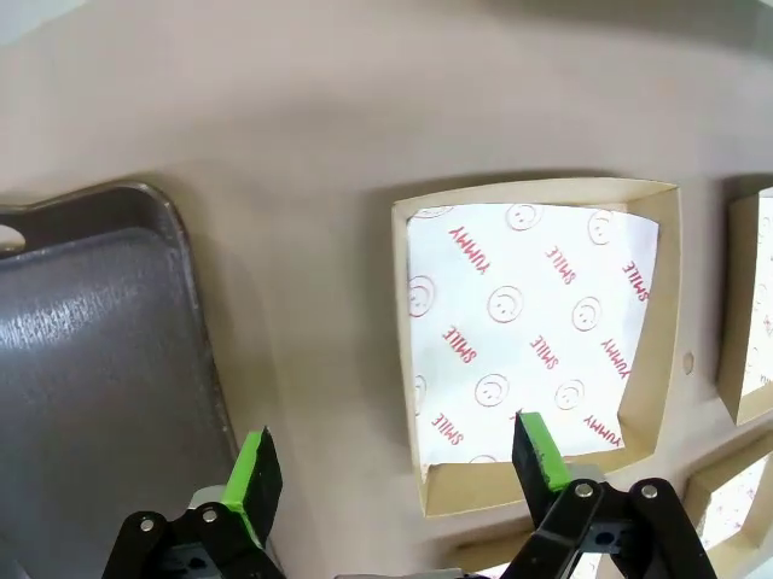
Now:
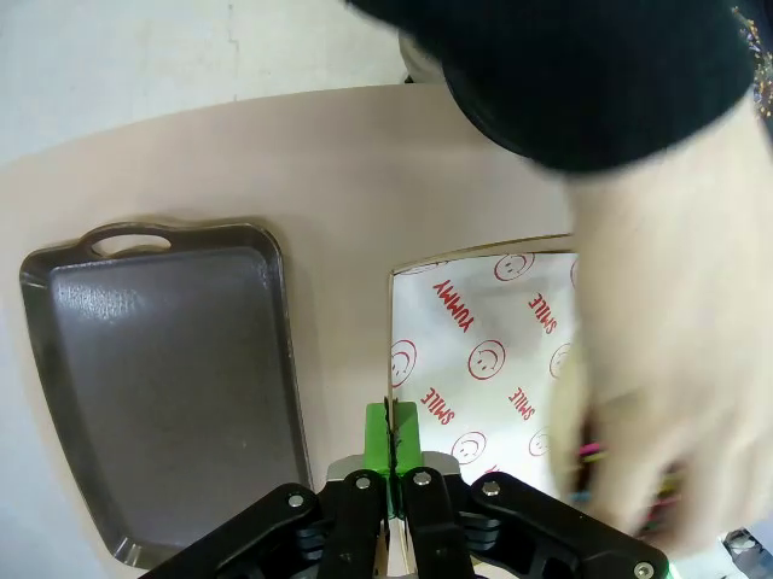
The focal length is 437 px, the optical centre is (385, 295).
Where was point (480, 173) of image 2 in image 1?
[550, 72]
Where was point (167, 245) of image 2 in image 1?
[20, 240]
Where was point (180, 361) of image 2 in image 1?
[69, 425]
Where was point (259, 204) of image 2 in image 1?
[154, 148]
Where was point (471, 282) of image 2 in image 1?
moved
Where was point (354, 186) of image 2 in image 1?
[326, 97]
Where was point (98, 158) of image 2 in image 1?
out of view
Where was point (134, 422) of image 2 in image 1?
[37, 506]
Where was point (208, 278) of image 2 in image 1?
[84, 288]
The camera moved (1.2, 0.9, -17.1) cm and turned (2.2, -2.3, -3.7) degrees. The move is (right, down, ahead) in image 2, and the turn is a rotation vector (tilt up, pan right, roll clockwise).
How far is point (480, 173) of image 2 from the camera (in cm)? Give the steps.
In image 1: (550, 72)
Lens distortion: too large to triangulate
Depth ~ 34.7 cm
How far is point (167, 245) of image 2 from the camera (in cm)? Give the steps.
In image 1: (20, 240)
Lens distortion: too large to triangulate
Depth ~ 34.8 cm
